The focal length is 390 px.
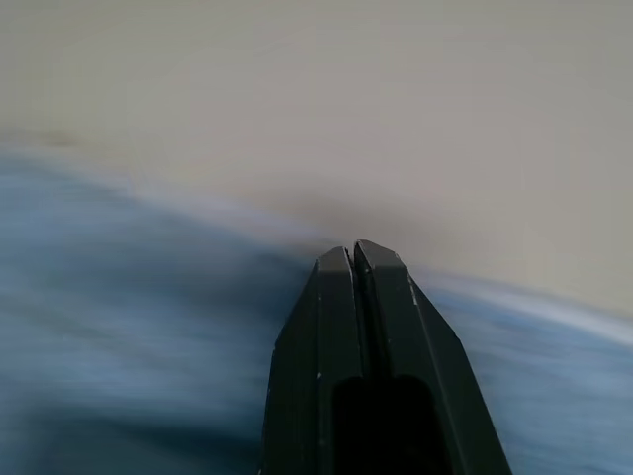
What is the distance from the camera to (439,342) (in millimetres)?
63

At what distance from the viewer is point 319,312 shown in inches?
2.65

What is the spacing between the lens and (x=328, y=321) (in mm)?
66

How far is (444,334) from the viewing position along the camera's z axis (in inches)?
2.54

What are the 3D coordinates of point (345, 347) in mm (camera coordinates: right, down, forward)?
(5, 17, 62)

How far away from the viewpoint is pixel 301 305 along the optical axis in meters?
0.07

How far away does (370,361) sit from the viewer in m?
0.07

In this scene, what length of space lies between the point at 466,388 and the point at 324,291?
1.08 inches

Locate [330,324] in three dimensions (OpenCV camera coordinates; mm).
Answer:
(3, 14, 65)

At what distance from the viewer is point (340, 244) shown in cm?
9.8

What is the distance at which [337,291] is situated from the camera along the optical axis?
7.1 cm

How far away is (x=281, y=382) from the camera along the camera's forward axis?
2.36 inches

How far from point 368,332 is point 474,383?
1.8cm

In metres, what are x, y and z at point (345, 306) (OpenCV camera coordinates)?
(0.006, 0.012, 0.068)
